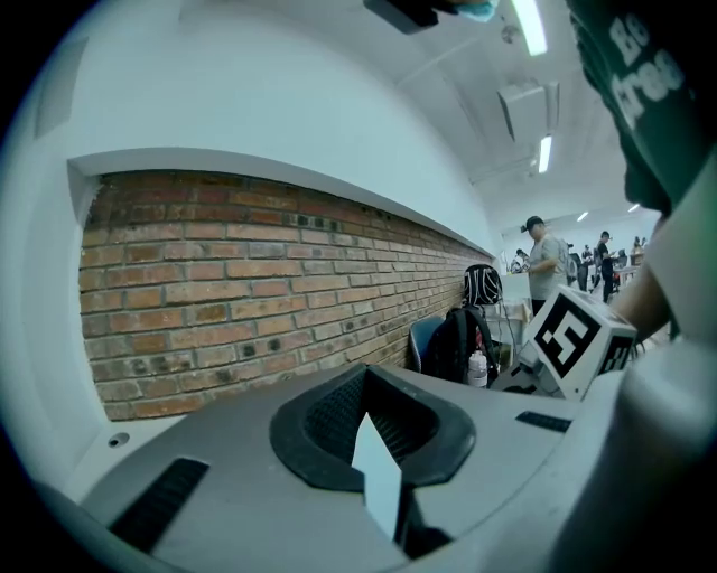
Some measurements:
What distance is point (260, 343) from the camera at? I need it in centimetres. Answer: 44
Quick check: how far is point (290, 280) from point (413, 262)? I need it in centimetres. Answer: 76
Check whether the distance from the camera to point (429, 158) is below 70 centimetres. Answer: No
